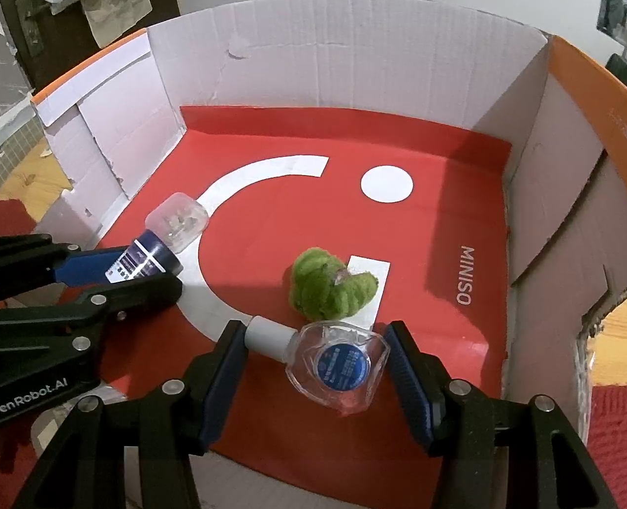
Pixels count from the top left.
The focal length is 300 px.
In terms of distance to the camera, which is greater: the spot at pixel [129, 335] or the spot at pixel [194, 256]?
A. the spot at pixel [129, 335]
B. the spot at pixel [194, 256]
B
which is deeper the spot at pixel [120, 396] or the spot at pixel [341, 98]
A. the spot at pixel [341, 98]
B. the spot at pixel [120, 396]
A
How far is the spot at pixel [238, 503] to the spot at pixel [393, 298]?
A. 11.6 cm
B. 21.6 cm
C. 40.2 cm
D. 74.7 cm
A
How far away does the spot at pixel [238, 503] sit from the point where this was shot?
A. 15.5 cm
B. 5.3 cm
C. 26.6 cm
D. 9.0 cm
D
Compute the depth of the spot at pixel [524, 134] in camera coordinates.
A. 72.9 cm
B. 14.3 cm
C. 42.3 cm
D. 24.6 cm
B
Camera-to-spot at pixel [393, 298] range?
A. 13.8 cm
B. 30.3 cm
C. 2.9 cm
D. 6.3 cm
A
